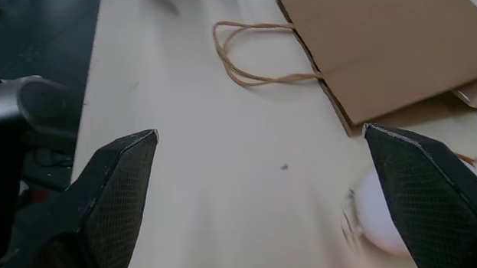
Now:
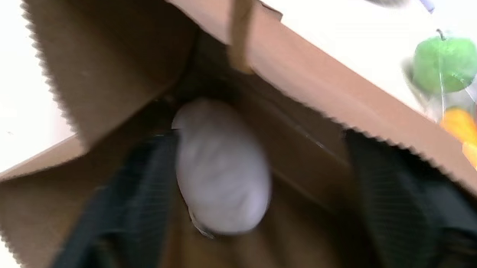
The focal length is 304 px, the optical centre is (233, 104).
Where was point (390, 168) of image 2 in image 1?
on the gripper
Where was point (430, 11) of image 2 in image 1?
out of view
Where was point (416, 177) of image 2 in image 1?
on the gripper
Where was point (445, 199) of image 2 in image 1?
on the gripper
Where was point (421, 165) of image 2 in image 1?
on the gripper
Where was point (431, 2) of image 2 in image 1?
out of view
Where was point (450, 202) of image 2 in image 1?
on the gripper
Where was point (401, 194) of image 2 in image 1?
on the gripper
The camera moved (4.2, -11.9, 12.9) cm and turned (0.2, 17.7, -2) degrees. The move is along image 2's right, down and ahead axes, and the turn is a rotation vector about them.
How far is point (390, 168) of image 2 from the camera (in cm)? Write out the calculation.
Same point in image 1: it moves with the camera, so can't triangulate
Depth by eye ≈ 6.8 cm
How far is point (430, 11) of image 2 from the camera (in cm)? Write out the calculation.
Same point in image 1: out of view, so can't triangulate
Depth by eye ≈ 43.9 cm
